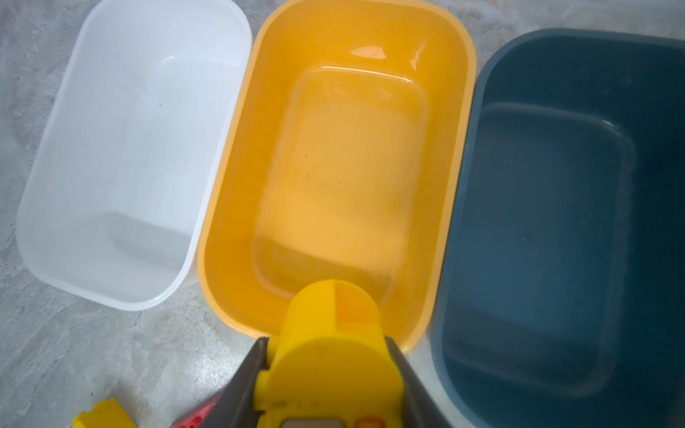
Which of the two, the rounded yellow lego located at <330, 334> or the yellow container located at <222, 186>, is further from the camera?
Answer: The yellow container
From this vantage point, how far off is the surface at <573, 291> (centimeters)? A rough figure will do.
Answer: 19 centimeters
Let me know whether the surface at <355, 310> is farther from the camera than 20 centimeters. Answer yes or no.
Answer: No
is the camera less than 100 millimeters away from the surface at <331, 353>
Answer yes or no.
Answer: Yes
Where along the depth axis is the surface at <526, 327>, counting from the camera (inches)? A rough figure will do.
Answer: 8 inches
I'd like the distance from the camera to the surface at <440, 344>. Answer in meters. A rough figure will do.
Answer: 0.14 meters
